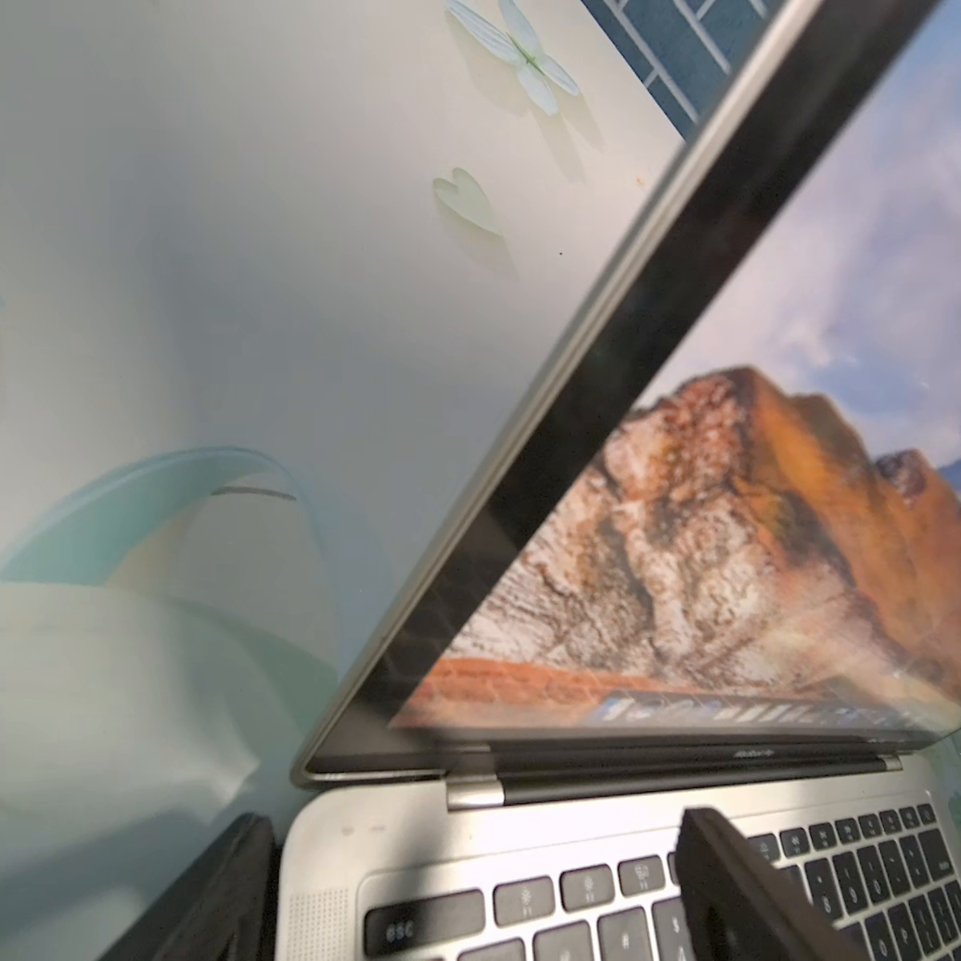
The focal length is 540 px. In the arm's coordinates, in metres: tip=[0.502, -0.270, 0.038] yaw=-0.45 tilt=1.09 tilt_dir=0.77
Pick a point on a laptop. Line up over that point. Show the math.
Laptop: pixel (709, 605)
Spot straight below the gripper: (432, 822)
Error right in the image ≈ 0.025 m
Error up in the image ≈ 0.030 m
Image right, in the arm's axes = (cos(yaw), sin(yaw)) = (cos(-0.45), sin(-0.45)) = (0.900, -0.435)
Image up, in the arm's axes = (-sin(yaw), cos(yaw)) = (0.435, 0.900)
Move = error right × image right + error up × image up = 0.025 × (0.900, -0.435) + 0.030 × (0.435, 0.900) = (0.036, 0.016) m
Target = tip + move = (0.502, -0.270) + (0.036, 0.016) = (0.538, -0.254) m
Length of the move = √(0.036² + 0.016²) = 0.039 m
Lined up before the move (within 0.02 m)? 0.039 ≥ 0.02, so no
